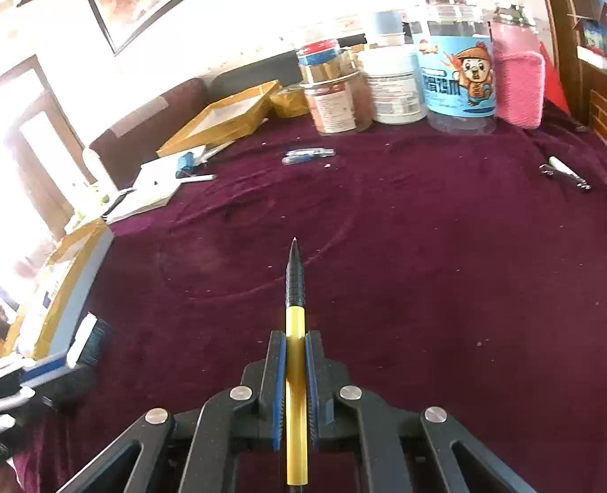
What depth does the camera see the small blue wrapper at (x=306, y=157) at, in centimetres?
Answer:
32.4 cm
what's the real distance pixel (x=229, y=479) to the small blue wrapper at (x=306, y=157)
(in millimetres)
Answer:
325 mm
